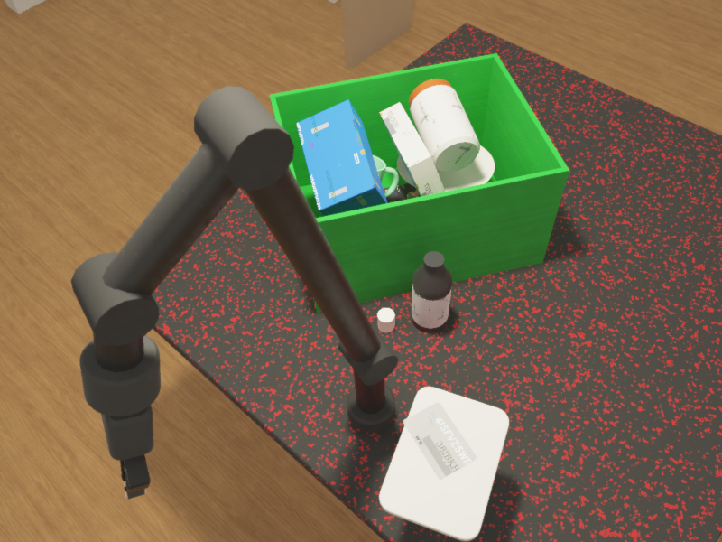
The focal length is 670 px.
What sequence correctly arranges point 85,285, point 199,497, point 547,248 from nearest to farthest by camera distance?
point 85,285, point 547,248, point 199,497

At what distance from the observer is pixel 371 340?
802 mm

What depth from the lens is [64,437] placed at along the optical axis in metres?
1.78

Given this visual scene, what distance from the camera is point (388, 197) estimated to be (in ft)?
3.98

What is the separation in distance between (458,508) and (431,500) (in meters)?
0.03

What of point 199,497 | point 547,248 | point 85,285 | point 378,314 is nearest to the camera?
point 85,285

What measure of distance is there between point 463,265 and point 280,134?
0.67m

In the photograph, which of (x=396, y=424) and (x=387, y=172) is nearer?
(x=396, y=424)

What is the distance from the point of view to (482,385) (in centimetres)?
101.7

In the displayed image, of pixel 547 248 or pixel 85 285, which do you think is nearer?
pixel 85 285

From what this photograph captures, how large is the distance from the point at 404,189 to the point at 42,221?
156.1 centimetres

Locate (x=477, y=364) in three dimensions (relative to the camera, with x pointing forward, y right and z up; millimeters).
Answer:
(1039, 182, -146)

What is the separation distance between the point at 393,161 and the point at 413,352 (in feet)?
1.36

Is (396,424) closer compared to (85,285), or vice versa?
(85,285)

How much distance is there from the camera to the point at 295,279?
1.15 m

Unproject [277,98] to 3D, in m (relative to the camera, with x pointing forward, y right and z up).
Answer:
(1.114, -0.140, 0.287)

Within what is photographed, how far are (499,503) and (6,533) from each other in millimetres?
1326

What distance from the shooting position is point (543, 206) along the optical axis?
1.03 metres

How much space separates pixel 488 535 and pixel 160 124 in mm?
2120

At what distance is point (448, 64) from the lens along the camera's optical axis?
1.15 metres

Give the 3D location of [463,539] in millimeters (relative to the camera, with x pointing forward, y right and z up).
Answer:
(749, 115, -302)

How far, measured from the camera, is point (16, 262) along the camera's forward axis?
2161 mm

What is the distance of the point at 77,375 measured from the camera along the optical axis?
1898 millimetres
